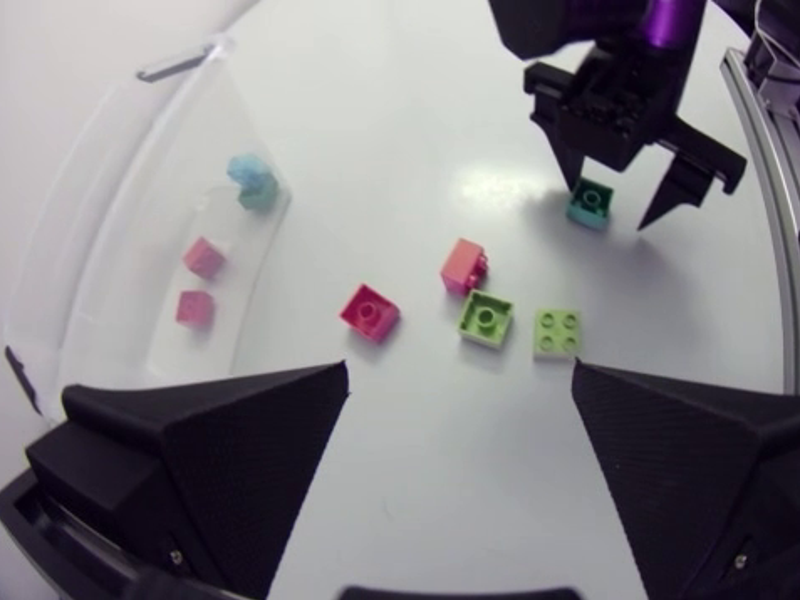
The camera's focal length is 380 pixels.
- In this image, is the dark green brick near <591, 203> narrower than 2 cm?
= nope
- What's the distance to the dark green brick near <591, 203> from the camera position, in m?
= 0.292
